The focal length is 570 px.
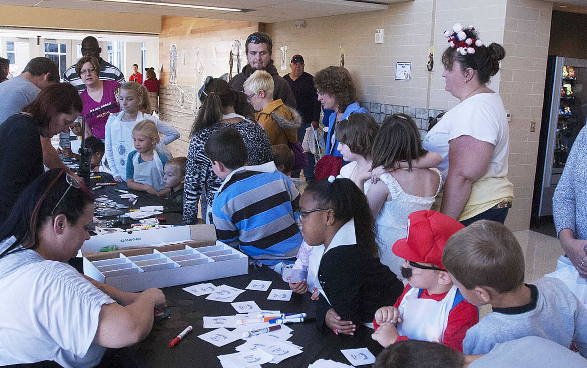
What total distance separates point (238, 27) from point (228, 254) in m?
8.54

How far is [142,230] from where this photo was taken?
9.73 ft

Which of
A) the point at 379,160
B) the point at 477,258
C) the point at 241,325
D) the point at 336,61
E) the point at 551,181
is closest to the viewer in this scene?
the point at 477,258

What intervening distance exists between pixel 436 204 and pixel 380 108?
4519 mm

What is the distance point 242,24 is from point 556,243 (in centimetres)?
689

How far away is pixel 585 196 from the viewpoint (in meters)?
2.13

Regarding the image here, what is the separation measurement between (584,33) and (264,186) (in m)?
6.80

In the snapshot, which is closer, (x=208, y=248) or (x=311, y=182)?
(x=311, y=182)

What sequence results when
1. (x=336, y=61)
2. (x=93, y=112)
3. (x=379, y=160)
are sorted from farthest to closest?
(x=336, y=61)
(x=93, y=112)
(x=379, y=160)

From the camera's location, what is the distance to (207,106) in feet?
12.4

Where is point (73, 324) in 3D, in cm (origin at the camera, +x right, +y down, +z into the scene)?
(-64, 41, 169)

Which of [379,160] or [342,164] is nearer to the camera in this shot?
[379,160]

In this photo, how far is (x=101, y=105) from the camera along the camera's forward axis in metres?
5.71

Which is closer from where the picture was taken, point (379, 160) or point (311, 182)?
point (311, 182)

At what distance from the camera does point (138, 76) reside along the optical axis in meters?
14.1

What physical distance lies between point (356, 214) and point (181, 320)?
80cm

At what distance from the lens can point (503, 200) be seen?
2764 mm

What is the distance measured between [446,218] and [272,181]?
1331 millimetres

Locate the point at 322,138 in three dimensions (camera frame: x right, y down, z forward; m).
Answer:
(0.36, -0.56, 7.02)

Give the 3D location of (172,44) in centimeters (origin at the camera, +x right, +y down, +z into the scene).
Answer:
(-297, -343, 1435)

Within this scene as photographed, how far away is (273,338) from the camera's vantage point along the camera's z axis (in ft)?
6.62

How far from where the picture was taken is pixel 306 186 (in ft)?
7.88

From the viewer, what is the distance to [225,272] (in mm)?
2658
